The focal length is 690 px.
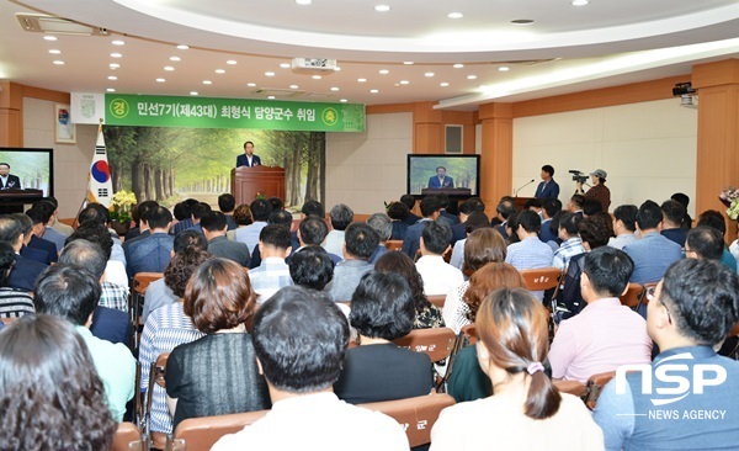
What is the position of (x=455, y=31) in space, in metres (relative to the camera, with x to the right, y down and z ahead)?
(1.10, -2.48, 8.83)

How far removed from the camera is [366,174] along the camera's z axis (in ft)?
56.5

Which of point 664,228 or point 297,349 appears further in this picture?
point 664,228

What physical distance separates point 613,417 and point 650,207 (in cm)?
416

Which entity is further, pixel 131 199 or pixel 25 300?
pixel 131 199

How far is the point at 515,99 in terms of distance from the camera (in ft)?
46.4

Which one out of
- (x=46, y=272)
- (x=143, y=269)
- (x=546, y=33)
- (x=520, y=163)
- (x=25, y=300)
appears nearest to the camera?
(x=46, y=272)

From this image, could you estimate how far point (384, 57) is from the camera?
31.3 ft

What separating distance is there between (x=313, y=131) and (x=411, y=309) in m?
14.2

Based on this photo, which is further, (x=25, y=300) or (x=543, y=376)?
(x=25, y=300)

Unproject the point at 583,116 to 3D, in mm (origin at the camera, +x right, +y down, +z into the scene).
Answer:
(4066, -2074, 13117)

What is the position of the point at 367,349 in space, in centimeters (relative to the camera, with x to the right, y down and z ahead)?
(-1, 44, 247)

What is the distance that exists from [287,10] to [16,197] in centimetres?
674

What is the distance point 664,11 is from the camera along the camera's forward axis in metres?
7.54

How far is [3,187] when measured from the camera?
11594 millimetres

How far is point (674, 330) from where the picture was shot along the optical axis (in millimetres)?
1980

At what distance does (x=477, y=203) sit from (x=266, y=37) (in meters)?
3.33

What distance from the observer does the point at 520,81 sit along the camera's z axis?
519 inches

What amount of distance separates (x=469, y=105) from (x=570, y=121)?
2570mm

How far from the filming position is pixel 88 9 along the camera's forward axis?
269 inches

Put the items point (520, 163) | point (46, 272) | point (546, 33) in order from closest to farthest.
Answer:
point (46, 272), point (546, 33), point (520, 163)

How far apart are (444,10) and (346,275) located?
14.2ft

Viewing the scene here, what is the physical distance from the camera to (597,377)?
7.84 feet
